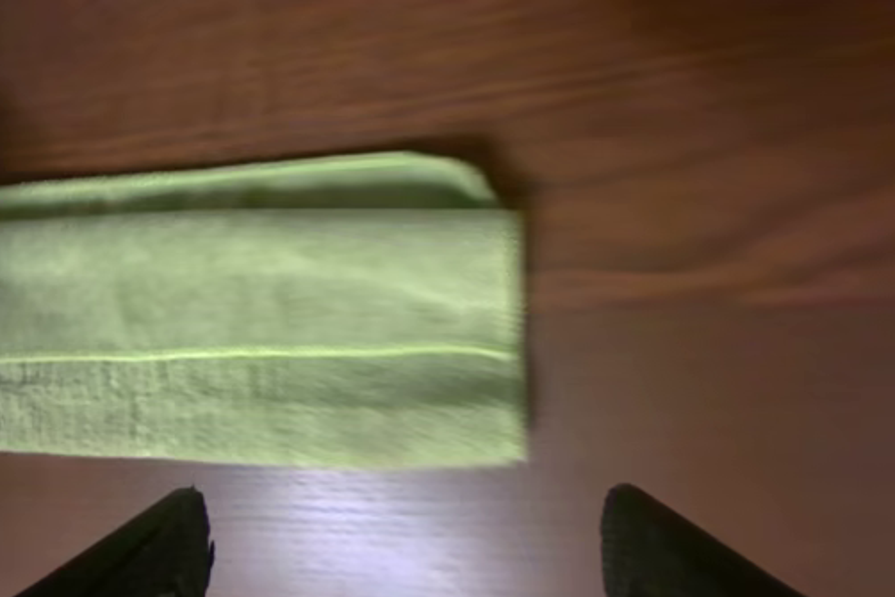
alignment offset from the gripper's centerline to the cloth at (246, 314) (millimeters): 65 to the left, then 29 down
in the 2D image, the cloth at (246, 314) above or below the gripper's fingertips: above
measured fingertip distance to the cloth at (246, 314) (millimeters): 166
